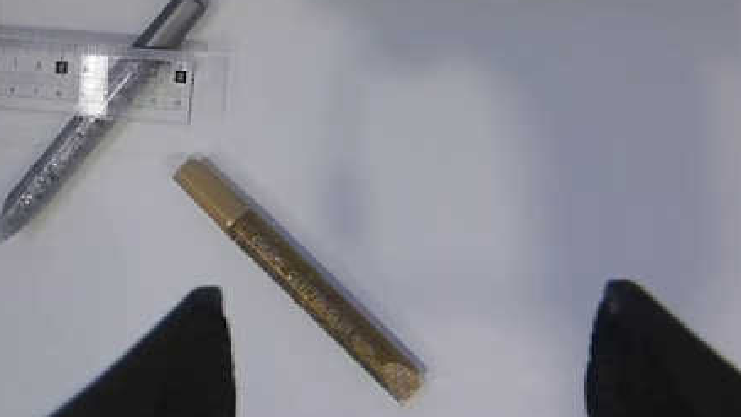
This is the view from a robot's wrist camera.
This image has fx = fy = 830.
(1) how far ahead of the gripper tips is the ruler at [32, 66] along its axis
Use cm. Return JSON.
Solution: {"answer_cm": 23}
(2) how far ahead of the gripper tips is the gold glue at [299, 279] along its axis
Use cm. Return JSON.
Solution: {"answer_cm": 18}
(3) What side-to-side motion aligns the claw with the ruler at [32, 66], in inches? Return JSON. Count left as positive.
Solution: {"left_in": 6}
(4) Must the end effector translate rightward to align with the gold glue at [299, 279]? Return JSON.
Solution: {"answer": false}
